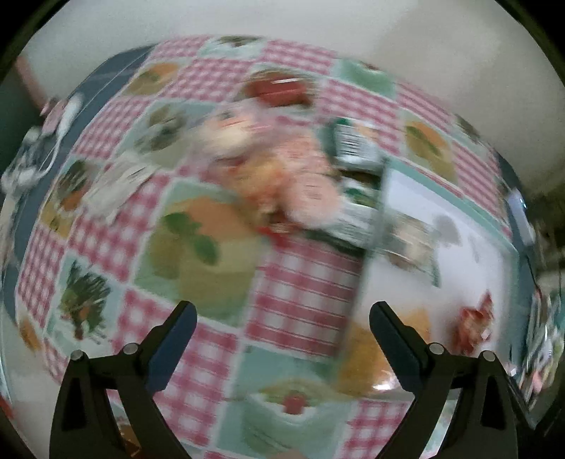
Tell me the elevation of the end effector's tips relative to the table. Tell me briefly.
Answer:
The tool tip's height over the table is 5.2 centimetres.
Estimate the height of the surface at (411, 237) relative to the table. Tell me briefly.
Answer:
Measured up from the table, the surface at (411, 237) is at 2.3 centimetres.
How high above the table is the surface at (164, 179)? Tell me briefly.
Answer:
The surface at (164, 179) is 0.0 centimetres above the table.
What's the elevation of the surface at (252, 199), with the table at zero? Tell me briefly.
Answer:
The surface at (252, 199) is 2.4 centimetres above the table.
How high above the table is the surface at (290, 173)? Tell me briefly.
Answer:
Relative to the table, the height of the surface at (290, 173) is 3.1 centimetres.
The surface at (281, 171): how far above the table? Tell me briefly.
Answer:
Measured up from the table, the surface at (281, 171) is at 3.4 centimetres.
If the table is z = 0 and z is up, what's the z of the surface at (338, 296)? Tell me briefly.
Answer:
The surface at (338, 296) is 0.0 centimetres above the table.
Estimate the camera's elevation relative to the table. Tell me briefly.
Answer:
The camera is 18.7 centimetres above the table.
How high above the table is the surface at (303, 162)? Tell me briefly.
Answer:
The surface at (303, 162) is 3.1 centimetres above the table.
